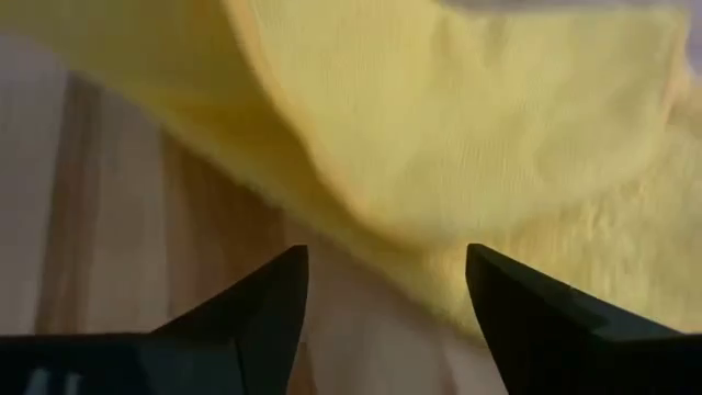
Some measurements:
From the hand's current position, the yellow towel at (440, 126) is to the right.
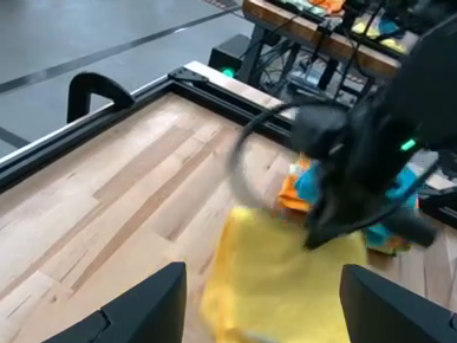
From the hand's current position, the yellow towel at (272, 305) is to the right.
